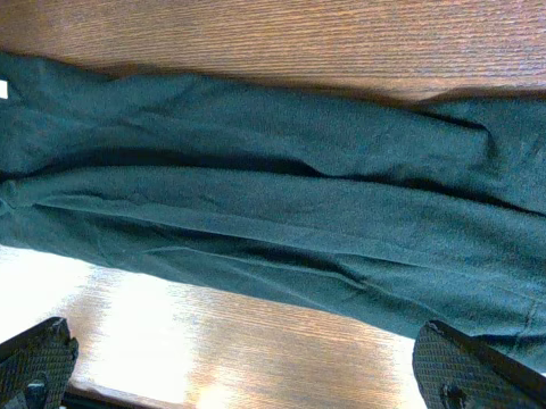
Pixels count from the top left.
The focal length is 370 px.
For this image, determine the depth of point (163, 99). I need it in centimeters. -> 27.5
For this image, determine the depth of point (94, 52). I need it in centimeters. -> 27.9
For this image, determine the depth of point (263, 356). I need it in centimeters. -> 34.4
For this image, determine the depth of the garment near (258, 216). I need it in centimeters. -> 27.7
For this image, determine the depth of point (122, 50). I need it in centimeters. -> 27.3
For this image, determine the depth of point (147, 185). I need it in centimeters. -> 28.9
